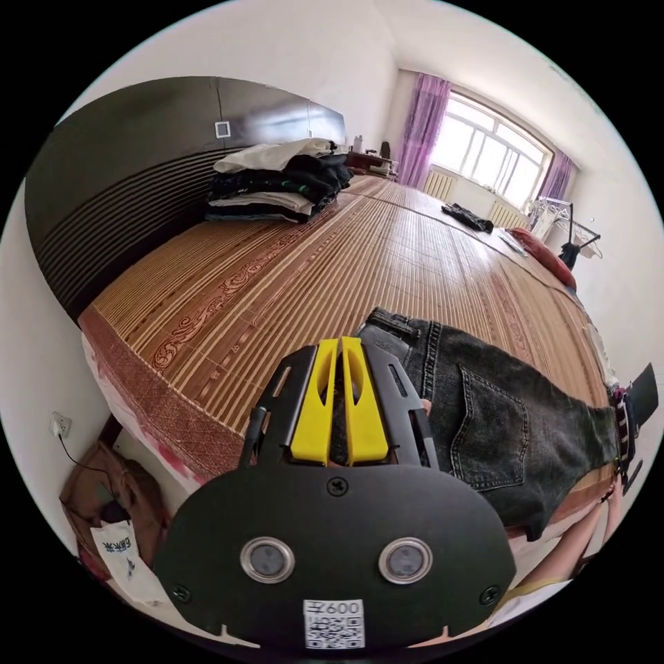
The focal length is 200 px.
If you measured from the camera, how much farther would the point at (300, 217) be than the point at (207, 393)?
around 436 millimetres
How far into the scene is the point at (163, 359), counting from the camera?
around 307 millimetres
the camera and the point at (385, 268) less than 1000 millimetres apart? Reply YES or NO.
YES
